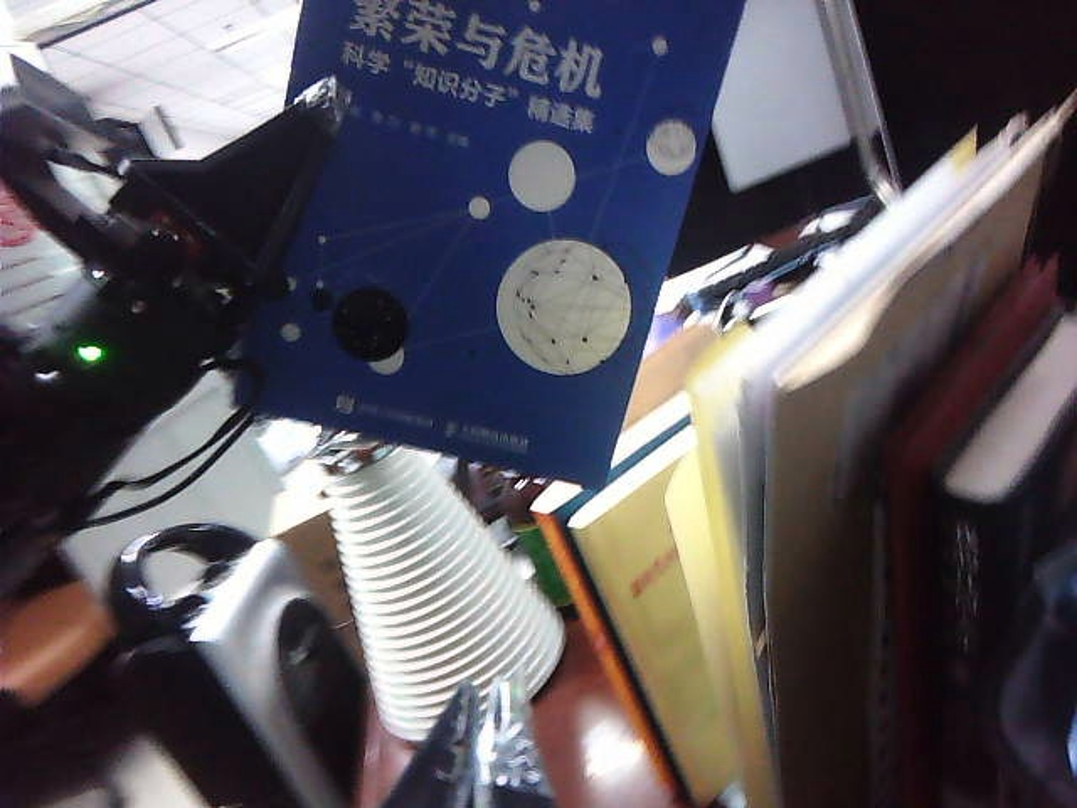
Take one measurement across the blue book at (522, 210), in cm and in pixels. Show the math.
True span ≈ 15.3 cm
Opposite edges: (326, 166), (674, 245)
Span in the image = √((674 − 326)² + (245 − 166)²) = 357 px
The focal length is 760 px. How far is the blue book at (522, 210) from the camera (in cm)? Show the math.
Distance from the camera = focal length × true span / span in the image = 760 × 15.3 / 357 = 32.6 cm
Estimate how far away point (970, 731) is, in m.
0.316
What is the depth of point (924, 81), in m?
0.540
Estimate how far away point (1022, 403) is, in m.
0.306
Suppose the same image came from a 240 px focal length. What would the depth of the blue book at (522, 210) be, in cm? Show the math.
Distance from the camera = focal length × true span / span in the image = 240 × 15.3 / 357 = 10.3 cm
